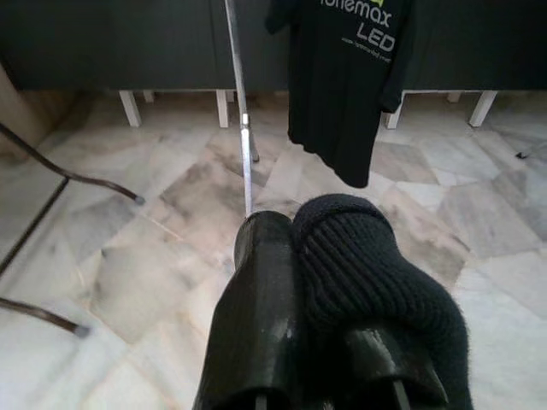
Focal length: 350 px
[request] The surface at (407, 301) is how far from the soft black knitted garment near (367, 274)? Measure in metres.
[reply] 0.009 m
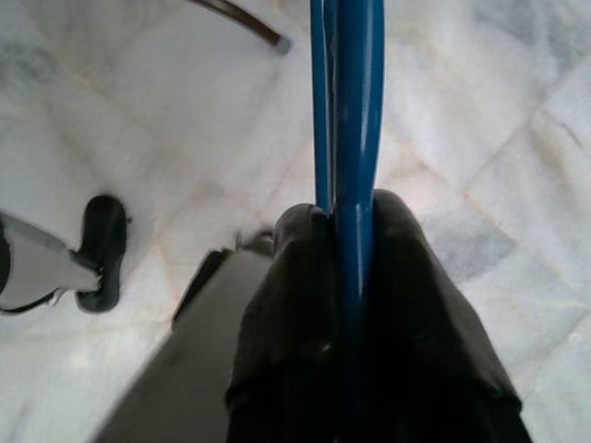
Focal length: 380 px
[request] The surface at (348, 209) is how far from the surface at (150, 16)?
(A) 0.251 m (B) 0.154 m (C) 0.661 m (D) 0.407 m
[reply] (C)
